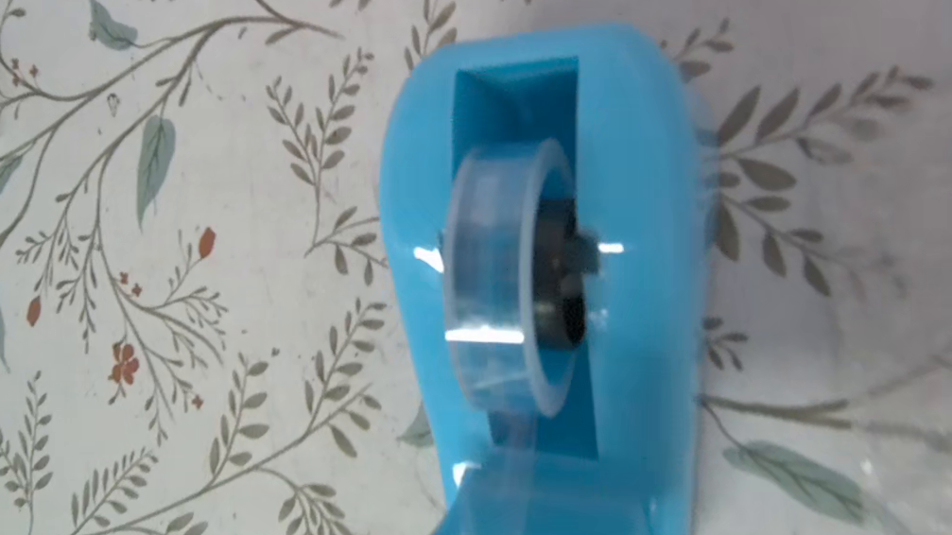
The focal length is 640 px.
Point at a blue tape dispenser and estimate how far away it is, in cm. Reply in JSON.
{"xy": [541, 160], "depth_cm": 9.9}
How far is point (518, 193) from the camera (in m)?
0.097
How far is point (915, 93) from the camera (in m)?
0.116
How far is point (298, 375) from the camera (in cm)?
17.6
